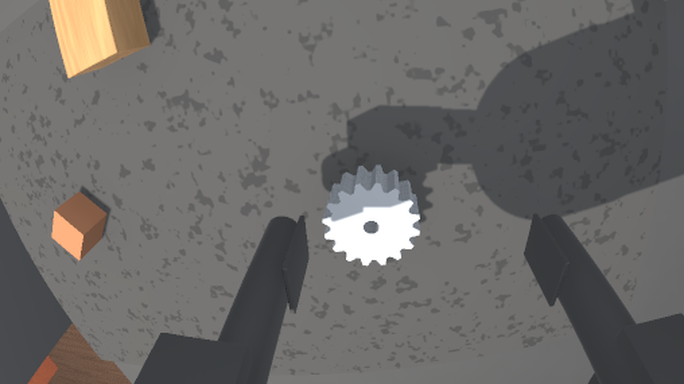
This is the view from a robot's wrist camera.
<question>Which is closest to the camera between point <150, 260> and the gear located at <372, 208>?</question>
<answer>gear located at <372, 208></answer>
<question>how far apart point <334, 77> and the cube located at <78, 225>
Report lengths in centimetres. Just the number.</question>
<answer>16.1</answer>
<question>distance from camera to the cube located at <78, 225>? Report lengths in centimetres. Just the number.</question>
<answer>17.1</answer>
<question>What depth does the camera see point <334, 77> at? Report lengths in centimetres. Just the number.</question>
<answer>14.4</answer>
<question>How far away from the viewer does point <333, 208> sit? Report lengths in centimetres. Just the number.</question>
<answer>15.0</answer>
<question>What distance separates point <419, 68> from the camera? Report lengths in centimetres. Just the number.</question>
<answer>13.9</answer>
<question>What distance is point <659, 307> from the camera at? Report lengths in centimetres. Just the number.</question>
<answer>18.7</answer>
